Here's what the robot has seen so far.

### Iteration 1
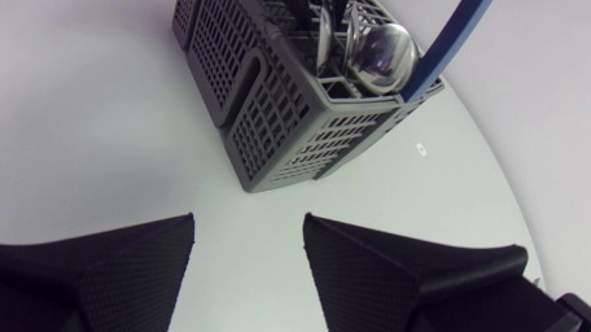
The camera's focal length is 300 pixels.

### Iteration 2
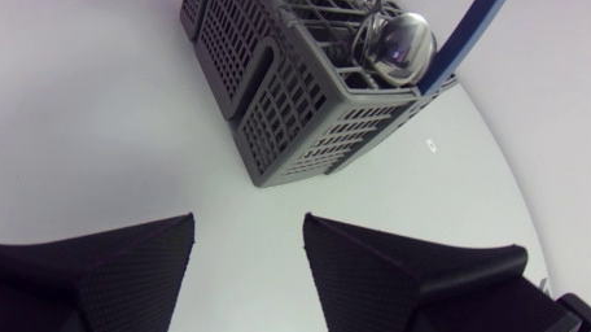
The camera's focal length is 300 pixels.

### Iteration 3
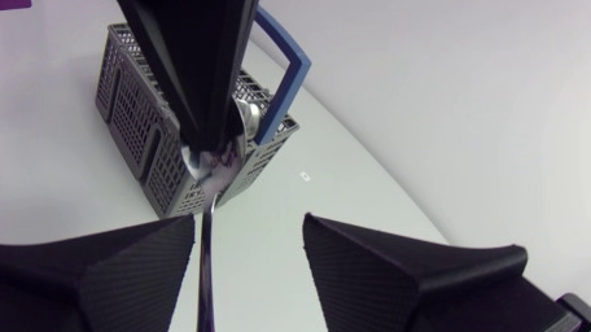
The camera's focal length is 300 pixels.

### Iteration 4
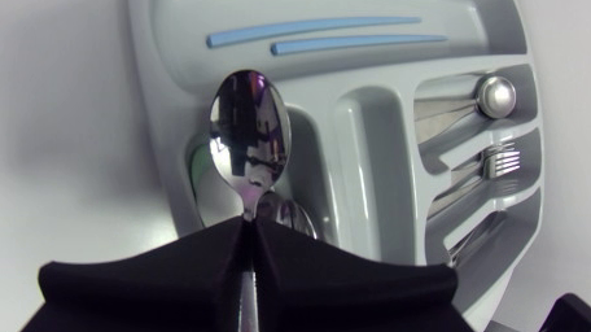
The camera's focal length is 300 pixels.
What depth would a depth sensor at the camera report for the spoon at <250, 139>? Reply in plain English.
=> 9.3cm, roughly.
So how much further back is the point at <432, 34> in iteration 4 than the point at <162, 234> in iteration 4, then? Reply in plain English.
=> By about 8.2cm.
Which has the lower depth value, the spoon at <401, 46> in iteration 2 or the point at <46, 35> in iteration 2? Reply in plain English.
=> The spoon at <401, 46> in iteration 2 is nearer.
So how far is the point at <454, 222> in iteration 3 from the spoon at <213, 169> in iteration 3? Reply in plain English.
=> I get 68.8cm.
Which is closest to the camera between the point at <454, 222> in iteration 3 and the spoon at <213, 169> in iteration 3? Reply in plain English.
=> Pretty sure it's the spoon at <213, 169> in iteration 3.
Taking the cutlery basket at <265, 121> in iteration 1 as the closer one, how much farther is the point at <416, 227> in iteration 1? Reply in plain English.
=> 11.7cm.
